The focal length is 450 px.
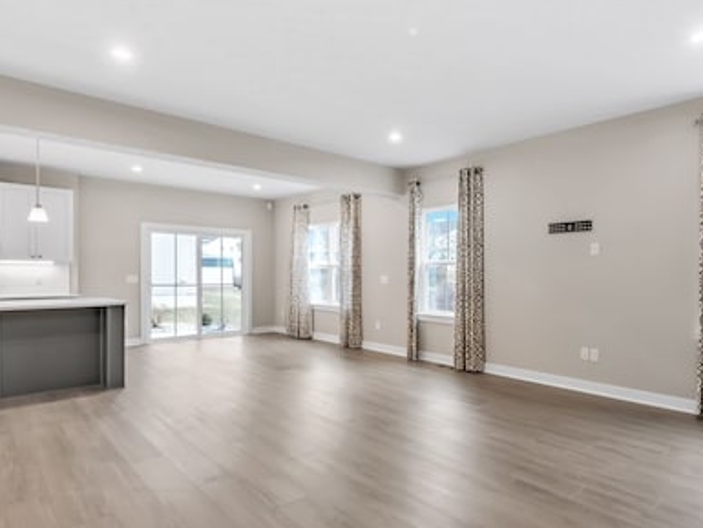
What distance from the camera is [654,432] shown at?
11.2 ft

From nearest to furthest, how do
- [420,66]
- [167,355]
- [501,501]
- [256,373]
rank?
1. [501,501]
2. [420,66]
3. [256,373]
4. [167,355]

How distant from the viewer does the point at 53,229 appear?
25.2ft

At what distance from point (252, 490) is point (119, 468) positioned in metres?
1.00

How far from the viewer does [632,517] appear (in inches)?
86.8

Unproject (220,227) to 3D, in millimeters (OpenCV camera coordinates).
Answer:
(-2584, -718, 9691)

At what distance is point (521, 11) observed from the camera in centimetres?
277

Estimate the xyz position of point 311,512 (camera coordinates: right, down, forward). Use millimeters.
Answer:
(-199, 1344, 2445)

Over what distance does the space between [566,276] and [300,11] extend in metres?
3.81

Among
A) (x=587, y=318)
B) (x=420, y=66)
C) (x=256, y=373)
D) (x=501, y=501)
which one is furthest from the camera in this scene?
(x=256, y=373)

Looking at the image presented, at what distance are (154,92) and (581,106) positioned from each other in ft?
13.1

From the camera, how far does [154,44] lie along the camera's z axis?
11.5 feet

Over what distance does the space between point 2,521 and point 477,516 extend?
2.45m

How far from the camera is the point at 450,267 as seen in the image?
657 centimetres

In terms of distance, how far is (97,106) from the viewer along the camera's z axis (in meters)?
4.58

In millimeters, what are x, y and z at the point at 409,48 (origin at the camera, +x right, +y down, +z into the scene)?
(451, -1559, 3323)

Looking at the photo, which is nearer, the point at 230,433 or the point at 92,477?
the point at 92,477

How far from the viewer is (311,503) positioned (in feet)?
8.35

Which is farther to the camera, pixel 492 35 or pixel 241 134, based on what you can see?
pixel 241 134

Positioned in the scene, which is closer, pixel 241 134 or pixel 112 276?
pixel 241 134

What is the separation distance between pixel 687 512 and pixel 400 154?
5.08m

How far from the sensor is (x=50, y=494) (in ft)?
9.22

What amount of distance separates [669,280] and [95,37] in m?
5.16
